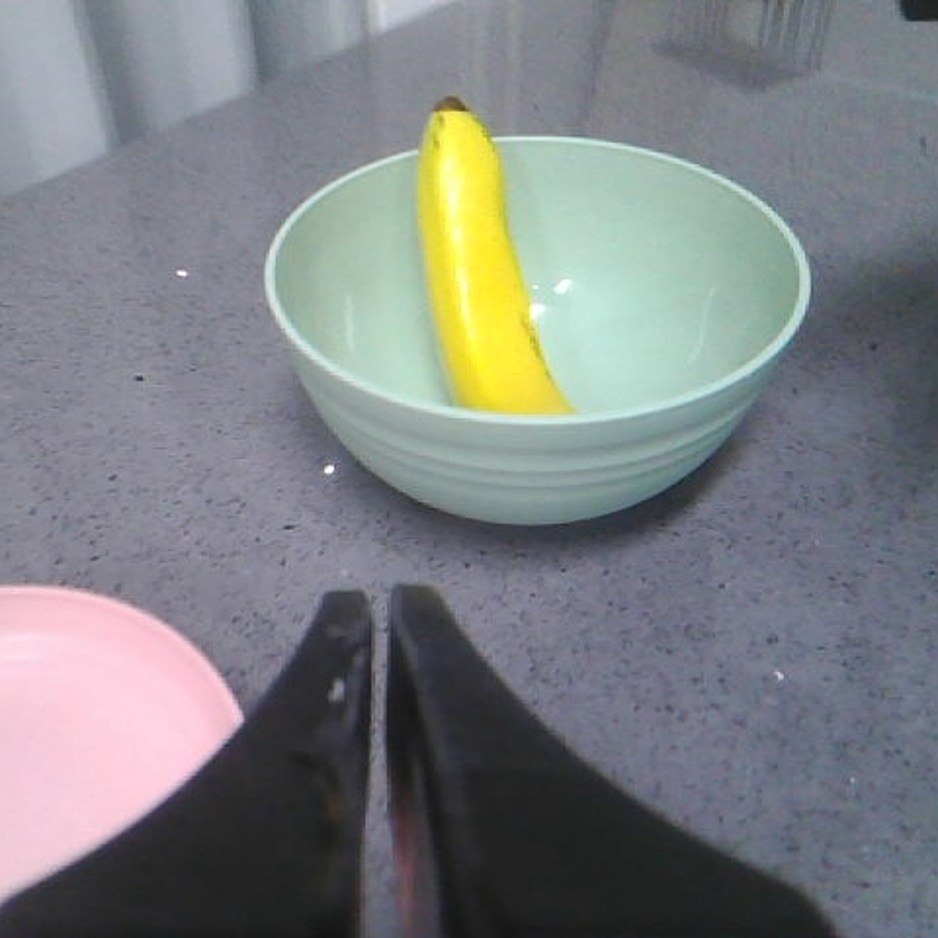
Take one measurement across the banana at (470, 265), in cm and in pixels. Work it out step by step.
Actual span ~ 3.7 cm
Edge pixels: (426, 278), (515, 253)
Span in pixels = sqrt((515 - 426)**2 + (278 - 253)**2) = 92 px
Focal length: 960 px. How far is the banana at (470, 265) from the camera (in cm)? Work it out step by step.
Distance from the camera = focal length * actual span / span in pixels = 960 * 3.7 / 92 = 38.6 cm
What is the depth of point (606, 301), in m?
0.43
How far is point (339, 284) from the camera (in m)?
0.40
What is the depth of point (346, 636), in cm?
9.7
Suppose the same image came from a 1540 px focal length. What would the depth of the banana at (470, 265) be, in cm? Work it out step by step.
Distance from the camera = focal length * actual span / span in pixels = 1540 * 3.7 / 92 = 61.9 cm
